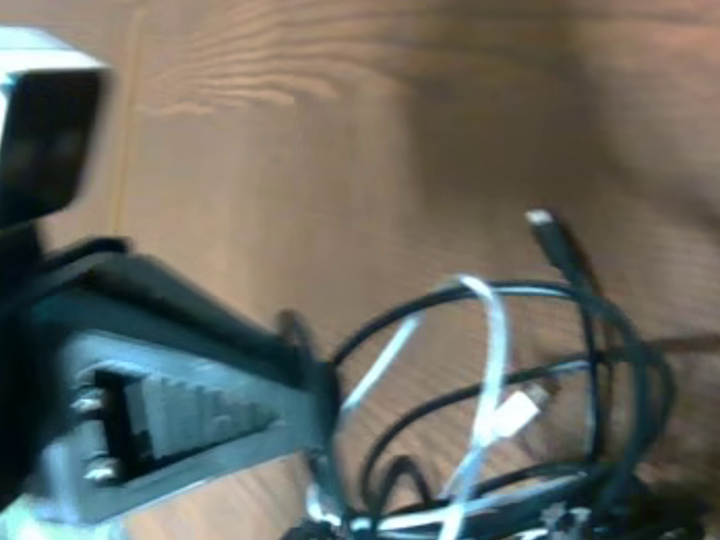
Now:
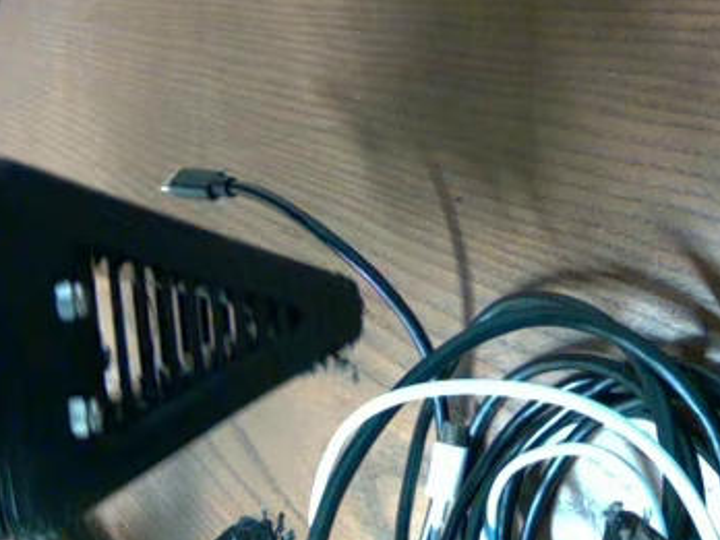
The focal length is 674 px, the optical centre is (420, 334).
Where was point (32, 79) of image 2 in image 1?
[200, 236]
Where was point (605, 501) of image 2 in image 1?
out of view
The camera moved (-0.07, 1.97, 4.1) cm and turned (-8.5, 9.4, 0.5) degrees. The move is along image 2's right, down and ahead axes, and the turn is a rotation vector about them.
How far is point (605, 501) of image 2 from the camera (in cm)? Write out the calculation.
Match in image 1: out of view, so can't triangulate
Depth by eye ~ 18.3 cm
